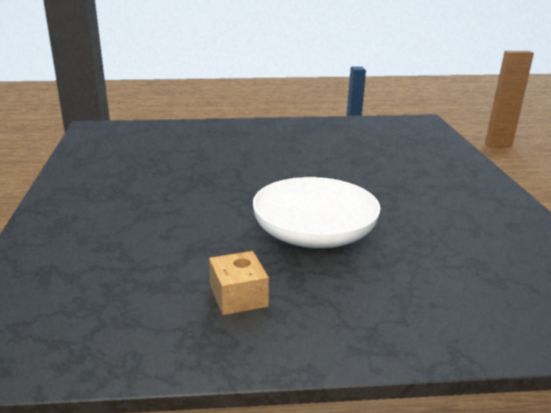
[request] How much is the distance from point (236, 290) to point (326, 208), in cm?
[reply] around 40 cm
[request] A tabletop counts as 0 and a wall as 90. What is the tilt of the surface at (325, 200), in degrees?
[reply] around 34 degrees
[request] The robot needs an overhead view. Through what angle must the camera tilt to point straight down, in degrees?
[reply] around 63 degrees
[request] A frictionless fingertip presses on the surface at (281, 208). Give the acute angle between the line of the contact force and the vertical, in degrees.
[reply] around 30 degrees
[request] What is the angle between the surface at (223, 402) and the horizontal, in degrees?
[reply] around 90 degrees
